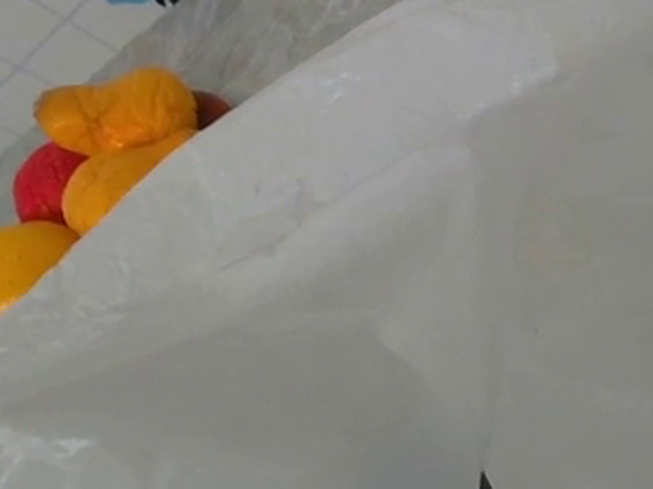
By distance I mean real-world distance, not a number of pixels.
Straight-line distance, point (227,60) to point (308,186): 25.9 cm.
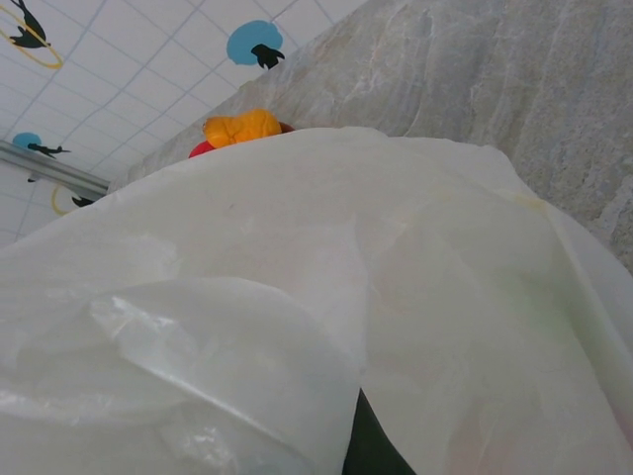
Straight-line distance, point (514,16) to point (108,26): 49.3 cm.
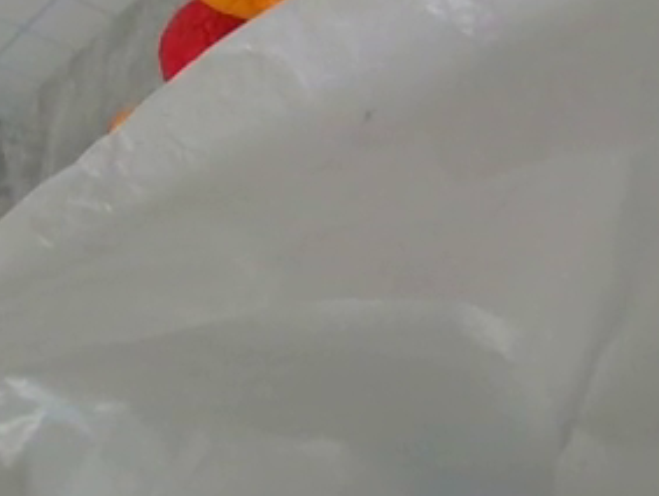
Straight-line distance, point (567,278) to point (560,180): 2.5 cm.
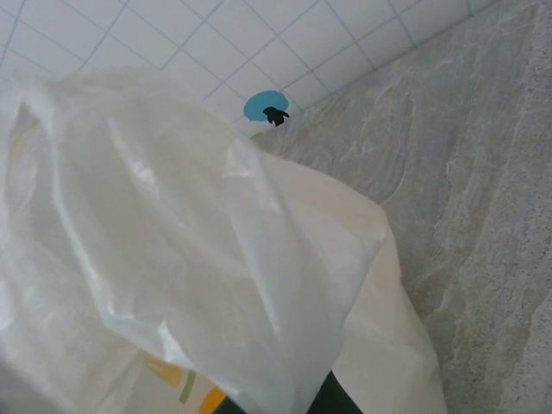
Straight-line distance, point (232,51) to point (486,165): 36.6 cm.
